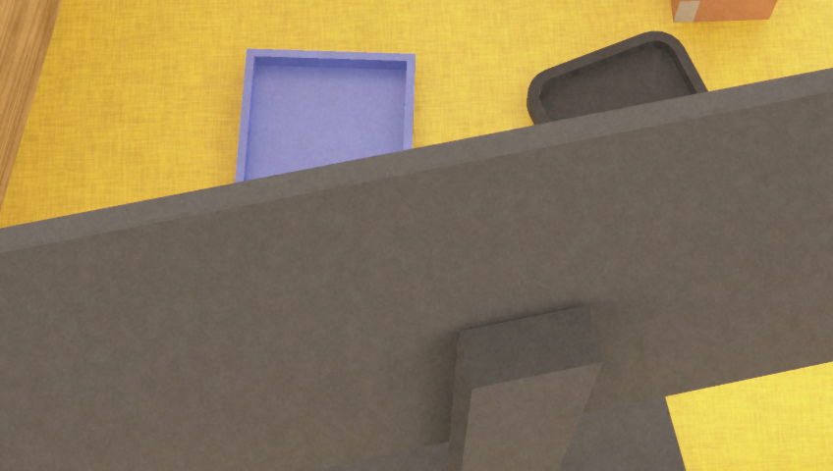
1. Find the distance between the surface at (x=300, y=438) and the camera. (in inches) Use a full sentence.
The camera is separated from the surface at (x=300, y=438) by 28.1 inches.
2. Estimate the camera's range to the tray at (x=322, y=109). (in inches) Use a full sentence.
Relative to the camera, the tray at (x=322, y=109) sits at a depth of 37.2 inches.
3. Say which is nearer to the lens: the surface at (x=83, y=248) or the surface at (x=308, y=53). Use a full sentence.
From the camera's viewpoint, the closer of the surface at (x=83, y=248) and the surface at (x=308, y=53) is the surface at (x=83, y=248).
4. 8 inches — is the surface at (x=224, y=319) closer than that to the camera? Answer yes or no.
no
5. Find the depth of the surface at (x=687, y=59). (in inches) Use a full sentence.
The surface at (x=687, y=59) lies at roughly 37.3 inches from the camera.
